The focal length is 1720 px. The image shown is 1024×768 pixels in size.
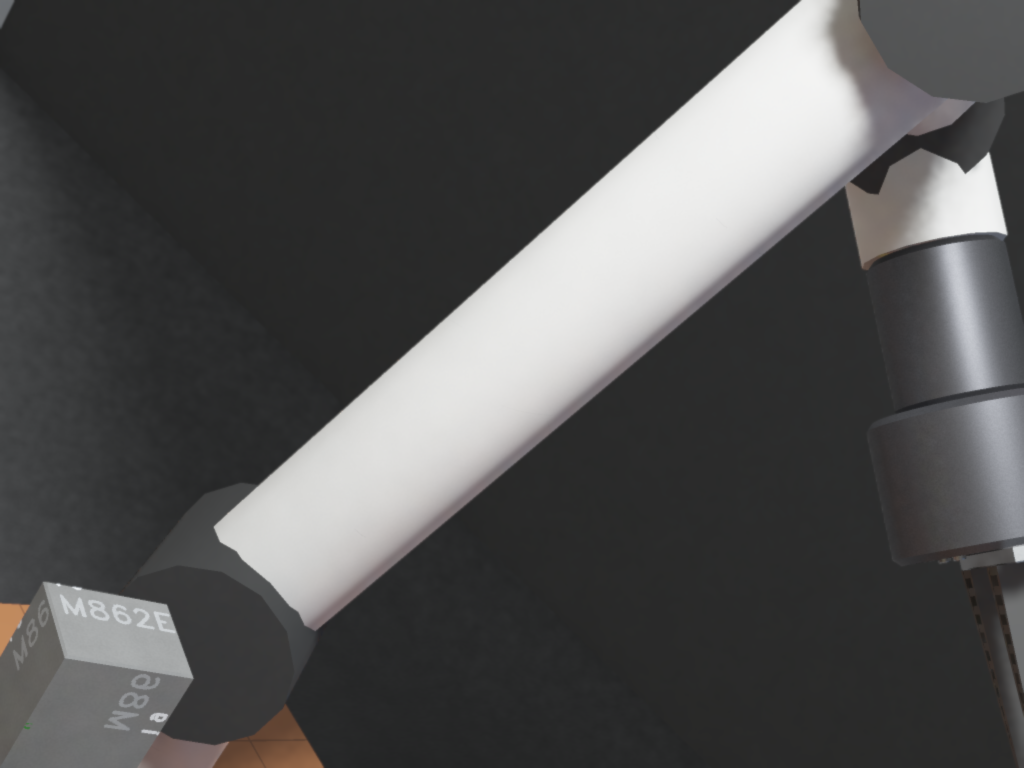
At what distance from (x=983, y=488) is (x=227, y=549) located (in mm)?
284

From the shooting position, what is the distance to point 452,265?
331.9 cm

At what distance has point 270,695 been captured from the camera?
64.7 centimetres

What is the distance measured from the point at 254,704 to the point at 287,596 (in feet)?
0.141

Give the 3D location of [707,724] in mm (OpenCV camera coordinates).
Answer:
(348, 606, 3066)

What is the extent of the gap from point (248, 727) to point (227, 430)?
2.492 m

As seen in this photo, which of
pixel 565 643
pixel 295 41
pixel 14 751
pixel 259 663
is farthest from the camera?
pixel 295 41

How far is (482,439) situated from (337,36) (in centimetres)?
293.8

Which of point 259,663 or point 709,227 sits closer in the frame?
point 709,227

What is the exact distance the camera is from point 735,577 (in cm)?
302.9

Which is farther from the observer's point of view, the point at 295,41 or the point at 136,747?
the point at 295,41

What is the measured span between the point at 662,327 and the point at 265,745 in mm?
362

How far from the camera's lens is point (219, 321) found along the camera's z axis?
347.1cm

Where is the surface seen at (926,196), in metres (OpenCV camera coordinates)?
(0.160, -0.072, 0.666)

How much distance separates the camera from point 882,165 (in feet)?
2.206

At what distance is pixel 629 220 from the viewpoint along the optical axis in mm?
585

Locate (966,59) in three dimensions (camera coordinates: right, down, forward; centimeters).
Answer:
(14.2, -10.1, 53.8)

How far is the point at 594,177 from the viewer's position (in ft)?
10.341

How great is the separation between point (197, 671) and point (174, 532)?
0.195 ft

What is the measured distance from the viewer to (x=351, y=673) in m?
2.678

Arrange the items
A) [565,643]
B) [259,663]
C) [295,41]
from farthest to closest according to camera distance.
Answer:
[295,41] → [565,643] → [259,663]

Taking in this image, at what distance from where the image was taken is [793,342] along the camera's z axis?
9.710 ft

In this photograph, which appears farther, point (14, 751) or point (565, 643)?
point (565, 643)
